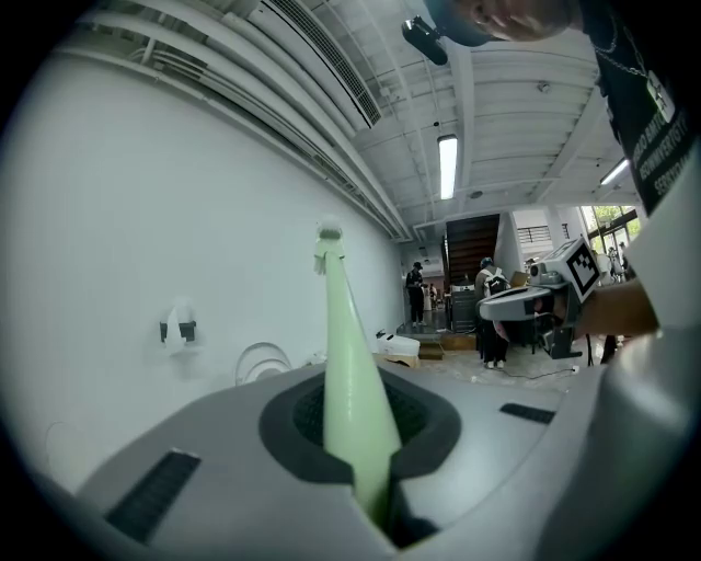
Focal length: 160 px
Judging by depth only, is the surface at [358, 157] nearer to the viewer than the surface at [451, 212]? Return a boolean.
True
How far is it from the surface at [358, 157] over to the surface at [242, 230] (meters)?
Around 1.28m, point to point.
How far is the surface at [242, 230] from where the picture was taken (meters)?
Somewhere near 0.93m.
